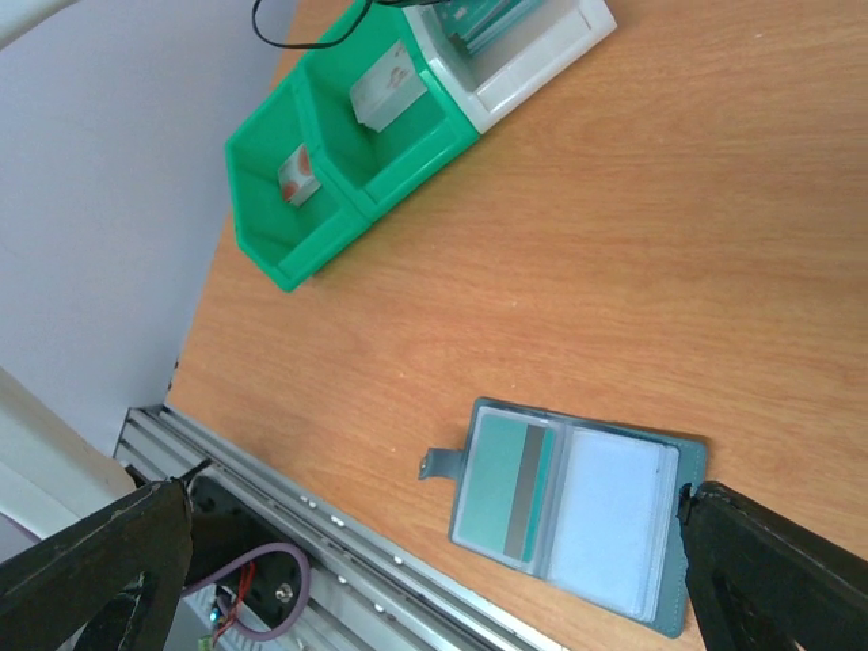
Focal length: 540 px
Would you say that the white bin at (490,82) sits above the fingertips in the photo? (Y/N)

Y.

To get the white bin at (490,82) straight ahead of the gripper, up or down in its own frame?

You'd move up.

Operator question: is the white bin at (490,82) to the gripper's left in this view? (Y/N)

N

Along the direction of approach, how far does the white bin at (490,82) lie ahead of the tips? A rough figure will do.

37 cm ahead.

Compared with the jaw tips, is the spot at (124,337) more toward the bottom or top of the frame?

The spot at (124,337) is closer to the top edge than the jaw tips.

